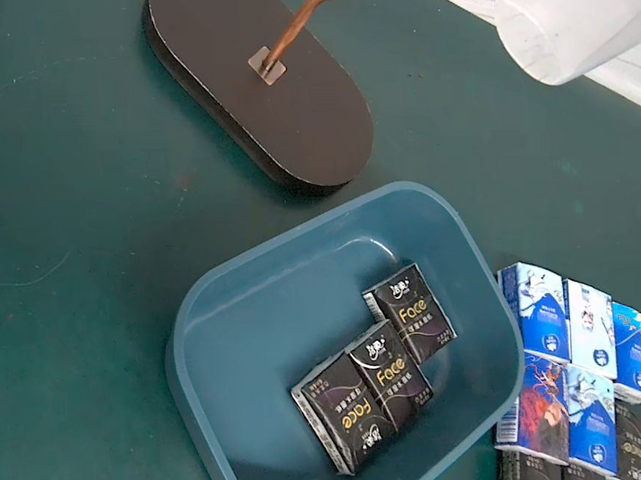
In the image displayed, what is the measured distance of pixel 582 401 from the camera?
45.7 cm

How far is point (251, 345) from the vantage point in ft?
1.118

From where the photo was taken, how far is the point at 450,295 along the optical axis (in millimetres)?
415

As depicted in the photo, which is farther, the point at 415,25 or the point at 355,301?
the point at 415,25

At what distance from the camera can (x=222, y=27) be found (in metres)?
0.400

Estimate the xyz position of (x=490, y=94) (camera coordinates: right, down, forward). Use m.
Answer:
(0.159, -0.132, 0.570)

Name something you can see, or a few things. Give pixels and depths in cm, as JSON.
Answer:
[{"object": "storage box", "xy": [245, 332], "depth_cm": 34.2}]

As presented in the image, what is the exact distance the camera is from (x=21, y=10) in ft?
1.098

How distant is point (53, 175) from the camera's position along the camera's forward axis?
0.307 metres

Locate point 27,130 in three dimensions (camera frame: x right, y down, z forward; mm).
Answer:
(-195, -69, 308)

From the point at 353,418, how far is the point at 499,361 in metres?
0.119

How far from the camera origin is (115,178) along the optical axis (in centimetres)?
33.0

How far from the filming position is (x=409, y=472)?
325 millimetres

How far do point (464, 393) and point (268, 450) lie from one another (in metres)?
0.155

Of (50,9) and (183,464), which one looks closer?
(183,464)

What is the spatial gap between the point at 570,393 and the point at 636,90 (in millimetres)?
412

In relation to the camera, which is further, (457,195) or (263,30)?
(457,195)

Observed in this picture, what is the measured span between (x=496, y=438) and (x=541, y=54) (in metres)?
0.271
